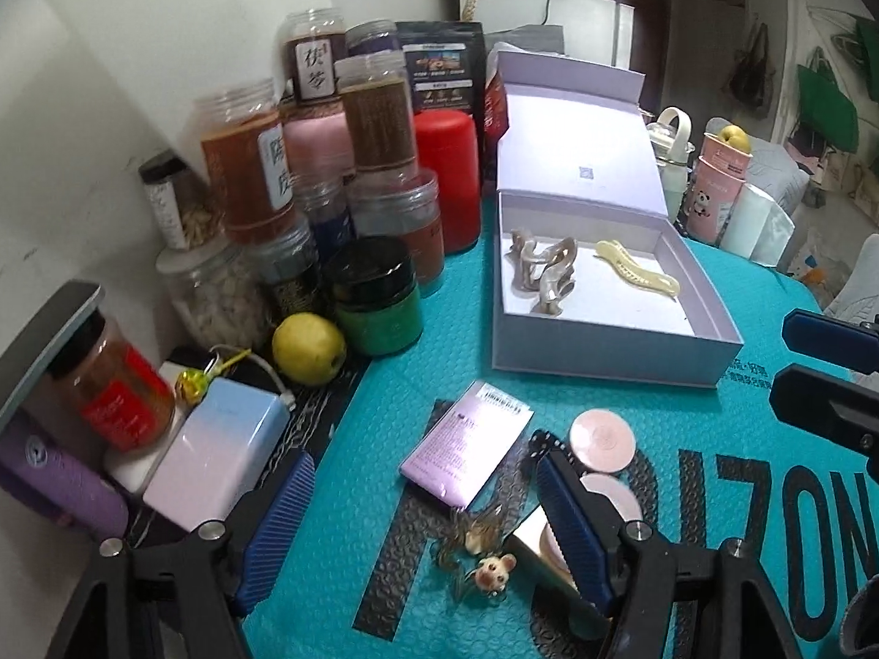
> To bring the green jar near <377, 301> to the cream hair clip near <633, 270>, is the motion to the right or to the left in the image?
right
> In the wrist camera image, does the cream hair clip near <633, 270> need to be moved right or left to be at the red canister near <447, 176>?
left
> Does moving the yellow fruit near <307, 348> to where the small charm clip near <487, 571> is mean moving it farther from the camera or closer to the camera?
closer
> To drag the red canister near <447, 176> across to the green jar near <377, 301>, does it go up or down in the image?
down
